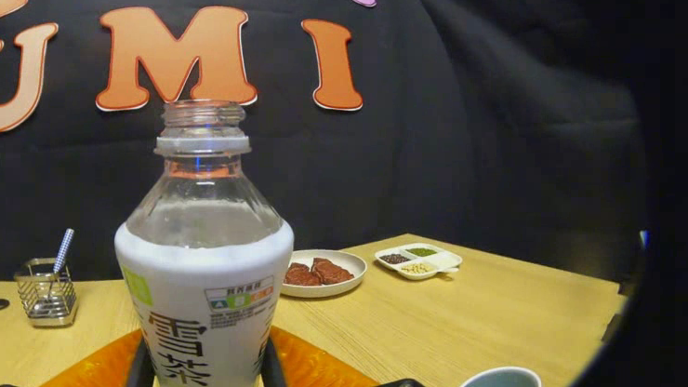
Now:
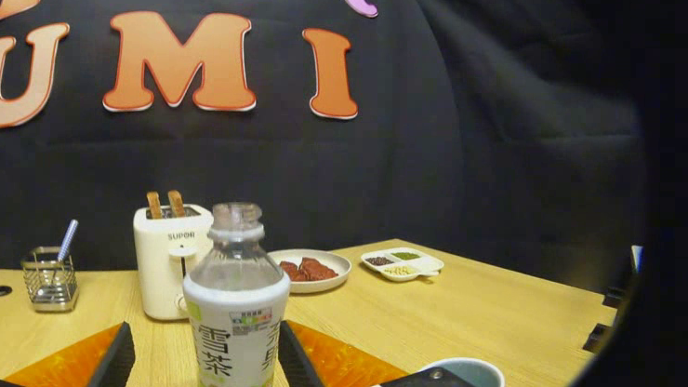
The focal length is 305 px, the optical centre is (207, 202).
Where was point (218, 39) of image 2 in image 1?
[214, 33]
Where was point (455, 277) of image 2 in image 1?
[473, 273]
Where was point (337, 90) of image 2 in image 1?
[341, 82]
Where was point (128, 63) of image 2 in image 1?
[121, 61]
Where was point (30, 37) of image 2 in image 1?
[18, 39]
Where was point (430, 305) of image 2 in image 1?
[450, 304]
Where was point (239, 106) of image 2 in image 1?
[239, 101]
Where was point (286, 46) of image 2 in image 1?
[285, 38]
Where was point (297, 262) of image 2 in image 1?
[309, 263]
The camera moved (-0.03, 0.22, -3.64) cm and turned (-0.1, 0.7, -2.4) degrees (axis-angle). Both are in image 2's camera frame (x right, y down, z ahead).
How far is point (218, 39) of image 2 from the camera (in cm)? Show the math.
Same point in image 1: (214, 33)
Lens distortion: too large to triangulate
Estimated depth ≈ 63.0 cm
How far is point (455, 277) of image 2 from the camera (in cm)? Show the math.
Same point in image 1: (473, 273)
Lens distortion: too large to triangulate
Estimated depth ≈ 43.1 cm
